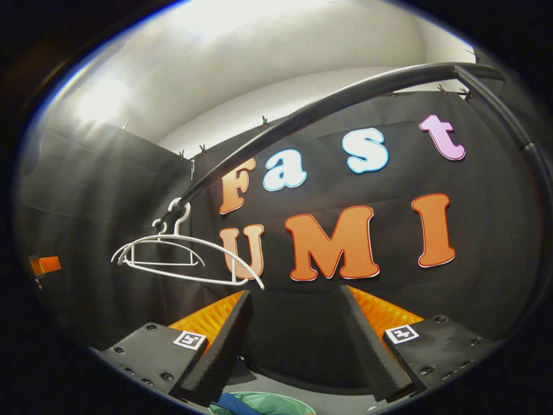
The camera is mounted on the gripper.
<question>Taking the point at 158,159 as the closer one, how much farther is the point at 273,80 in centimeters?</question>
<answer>The point at 273,80 sits deeper in the scene than the point at 158,159, by 70.7 centimetres.</answer>
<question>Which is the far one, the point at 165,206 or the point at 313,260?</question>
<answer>When the point at 165,206 and the point at 313,260 are compared by camera distance, the farther is the point at 165,206.</answer>
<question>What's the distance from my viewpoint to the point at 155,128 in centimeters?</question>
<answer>The distance between the lens and the point at 155,128 is 224.1 centimetres.</answer>
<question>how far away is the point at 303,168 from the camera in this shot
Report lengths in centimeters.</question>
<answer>The range from the camera to the point at 303,168 is 87.5 centimetres.</answer>
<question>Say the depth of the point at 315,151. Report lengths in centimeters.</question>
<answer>Looking through the camera, the point at 315,151 is about 86.6 centimetres away.</answer>
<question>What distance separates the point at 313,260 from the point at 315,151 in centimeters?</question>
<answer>The straight-line distance between the point at 313,260 and the point at 315,151 is 59.1 centimetres.</answer>
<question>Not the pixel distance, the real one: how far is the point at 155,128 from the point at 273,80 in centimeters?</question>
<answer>The estimated distance from the point at 273,80 to the point at 155,128 is 199.8 centimetres.</answer>
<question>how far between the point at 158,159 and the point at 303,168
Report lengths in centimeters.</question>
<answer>The distance of the point at 158,159 from the point at 303,168 is about 110.6 centimetres.</answer>
